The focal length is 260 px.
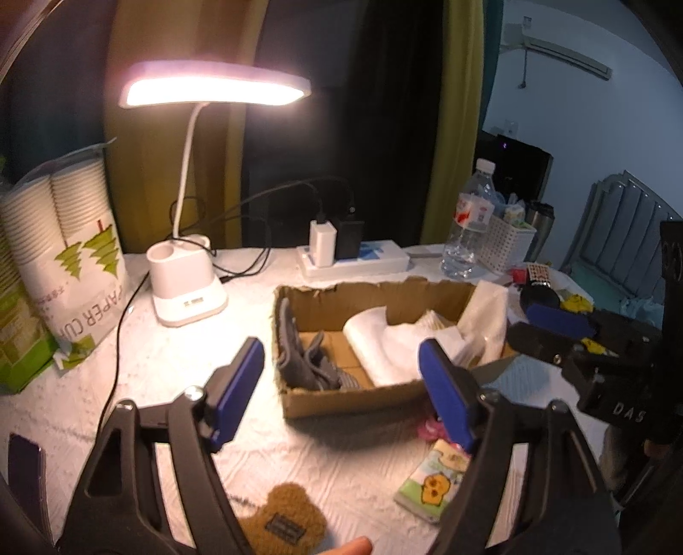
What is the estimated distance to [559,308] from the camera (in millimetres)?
336

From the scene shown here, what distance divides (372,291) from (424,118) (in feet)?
3.014

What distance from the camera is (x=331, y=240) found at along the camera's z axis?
37.1 cm

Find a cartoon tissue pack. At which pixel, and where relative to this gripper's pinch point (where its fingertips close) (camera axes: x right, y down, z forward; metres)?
(431,483), offset (0.073, 0.128, 0.017)

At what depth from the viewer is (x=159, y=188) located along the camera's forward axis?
1.150 feet

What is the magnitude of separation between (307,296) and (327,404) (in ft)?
0.397

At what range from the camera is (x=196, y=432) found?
2.28 inches

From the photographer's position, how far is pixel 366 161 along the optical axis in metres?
0.874

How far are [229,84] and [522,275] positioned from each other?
0.574 meters

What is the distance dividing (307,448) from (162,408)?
16.7 centimetres

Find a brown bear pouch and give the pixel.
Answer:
(282, 523)

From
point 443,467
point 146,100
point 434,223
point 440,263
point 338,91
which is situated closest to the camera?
point 146,100

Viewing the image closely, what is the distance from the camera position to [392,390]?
191mm

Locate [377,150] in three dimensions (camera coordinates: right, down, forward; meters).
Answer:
(0.140, -0.457, 0.874)

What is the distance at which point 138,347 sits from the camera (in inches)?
9.11

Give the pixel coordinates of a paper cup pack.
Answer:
(64, 256)

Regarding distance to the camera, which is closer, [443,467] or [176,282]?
[443,467]

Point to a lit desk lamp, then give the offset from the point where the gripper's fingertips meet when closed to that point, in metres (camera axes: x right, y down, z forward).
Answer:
(188,282), offset (-0.197, -0.026, 0.174)

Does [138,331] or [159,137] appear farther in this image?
[159,137]

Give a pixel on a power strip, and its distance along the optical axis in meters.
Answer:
(354, 256), 0.416 meters

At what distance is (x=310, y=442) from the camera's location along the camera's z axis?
196mm

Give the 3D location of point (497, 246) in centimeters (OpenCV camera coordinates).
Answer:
(33.8, -6.4, 48.2)

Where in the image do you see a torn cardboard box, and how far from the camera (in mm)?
(350, 399), 190 mm
